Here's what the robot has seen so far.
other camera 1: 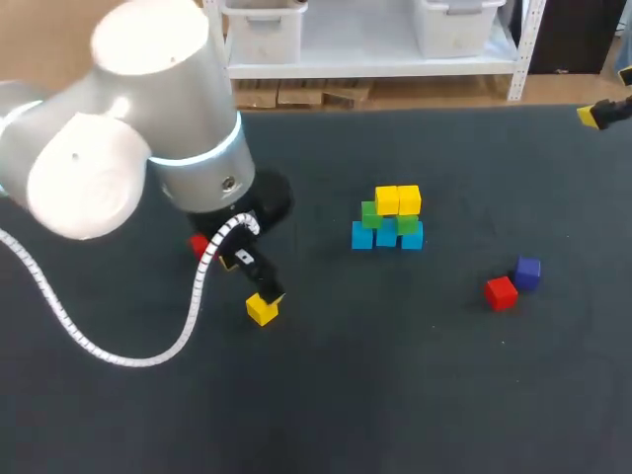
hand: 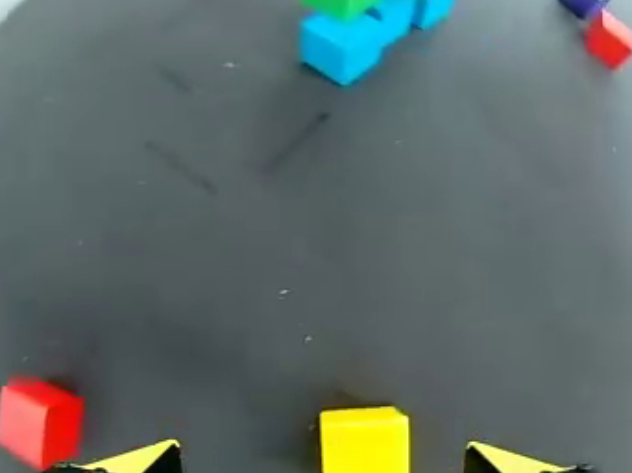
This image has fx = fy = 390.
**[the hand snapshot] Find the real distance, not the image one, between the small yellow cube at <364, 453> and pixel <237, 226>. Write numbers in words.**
four inches

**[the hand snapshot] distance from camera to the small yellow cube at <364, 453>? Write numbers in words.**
four inches

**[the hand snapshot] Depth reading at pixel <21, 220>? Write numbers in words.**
seven inches

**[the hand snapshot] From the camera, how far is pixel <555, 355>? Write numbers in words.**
six inches

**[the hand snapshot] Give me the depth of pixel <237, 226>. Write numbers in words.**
seven inches

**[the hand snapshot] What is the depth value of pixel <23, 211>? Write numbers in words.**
seven inches

